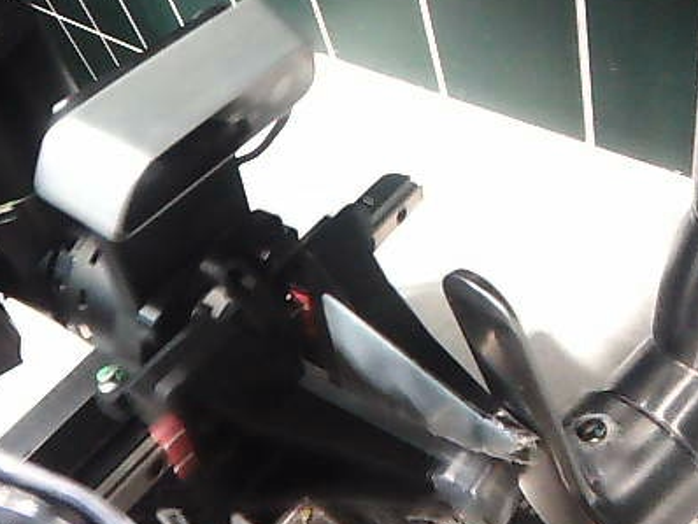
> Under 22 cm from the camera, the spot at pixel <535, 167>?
nope
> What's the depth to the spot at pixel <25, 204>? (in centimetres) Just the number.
23.8
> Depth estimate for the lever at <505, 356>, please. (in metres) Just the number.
0.180
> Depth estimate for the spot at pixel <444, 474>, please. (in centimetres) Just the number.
20.6
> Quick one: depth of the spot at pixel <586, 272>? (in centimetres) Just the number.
36.5
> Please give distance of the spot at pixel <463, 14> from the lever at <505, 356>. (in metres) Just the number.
0.199
